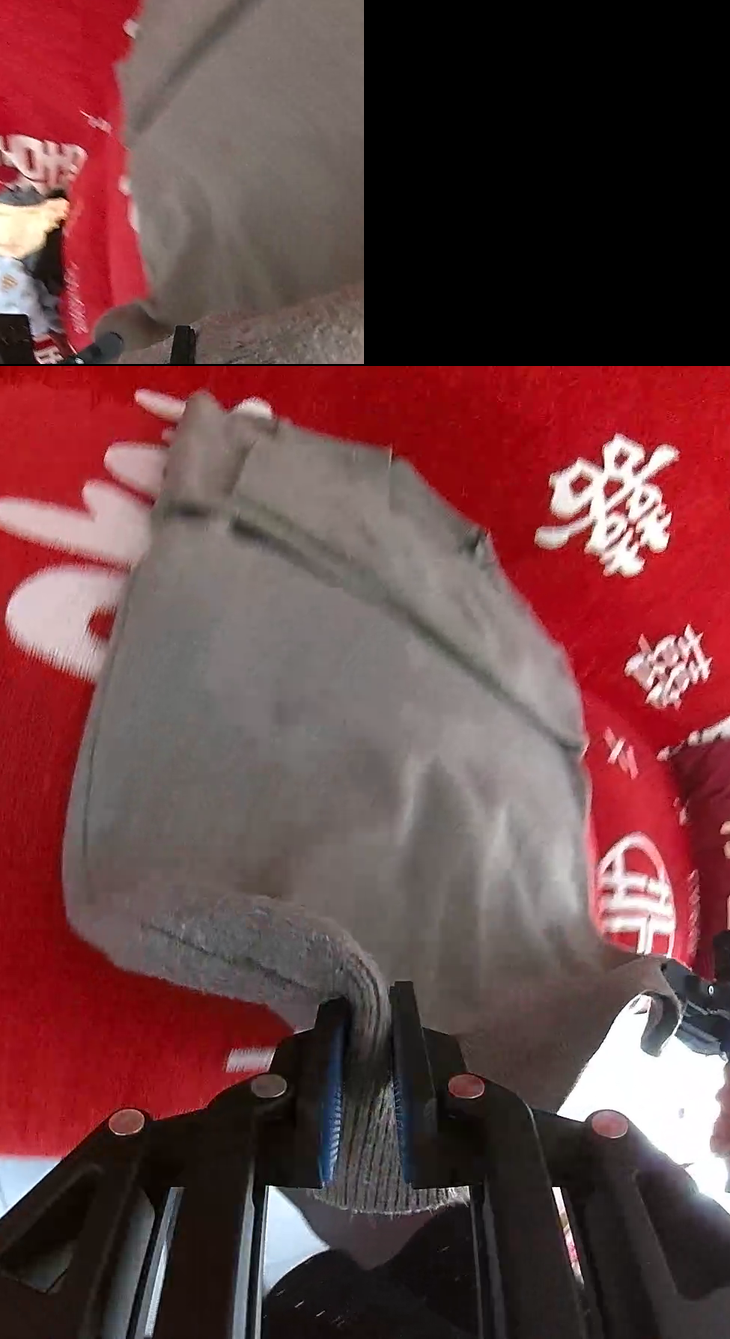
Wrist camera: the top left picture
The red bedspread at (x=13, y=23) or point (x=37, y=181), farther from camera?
point (x=37, y=181)
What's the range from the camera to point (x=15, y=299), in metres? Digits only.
1.048
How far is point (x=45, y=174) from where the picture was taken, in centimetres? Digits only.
99.5
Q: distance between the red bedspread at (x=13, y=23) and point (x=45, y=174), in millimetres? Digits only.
520
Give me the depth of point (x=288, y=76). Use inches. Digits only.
8.4
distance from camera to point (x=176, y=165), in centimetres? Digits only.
32.1
